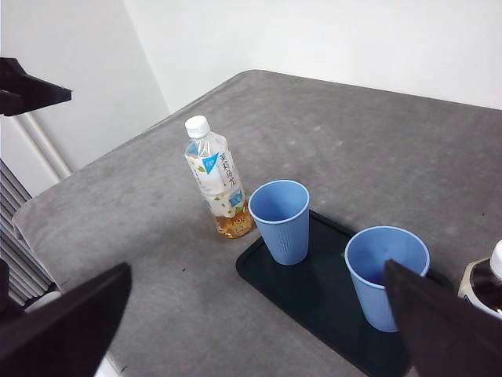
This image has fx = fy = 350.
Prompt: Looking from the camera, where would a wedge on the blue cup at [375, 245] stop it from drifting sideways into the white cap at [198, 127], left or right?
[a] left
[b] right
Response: a

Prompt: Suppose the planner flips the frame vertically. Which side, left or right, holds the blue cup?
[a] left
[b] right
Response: b

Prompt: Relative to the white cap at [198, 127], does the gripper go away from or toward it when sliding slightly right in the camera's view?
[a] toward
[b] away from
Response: b

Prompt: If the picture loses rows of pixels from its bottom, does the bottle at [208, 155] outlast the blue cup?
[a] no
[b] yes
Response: b

